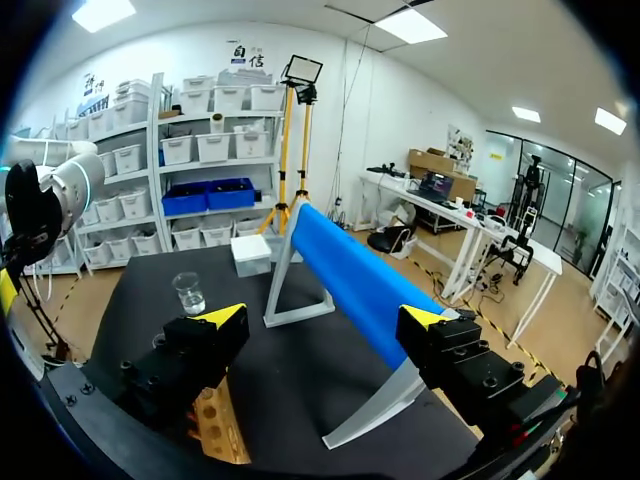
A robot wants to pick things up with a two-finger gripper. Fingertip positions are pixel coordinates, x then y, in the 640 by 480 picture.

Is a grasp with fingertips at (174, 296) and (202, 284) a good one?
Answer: Yes

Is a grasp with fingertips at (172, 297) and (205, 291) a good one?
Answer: Yes

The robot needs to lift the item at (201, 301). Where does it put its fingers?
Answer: [[172, 295], [204, 284]]

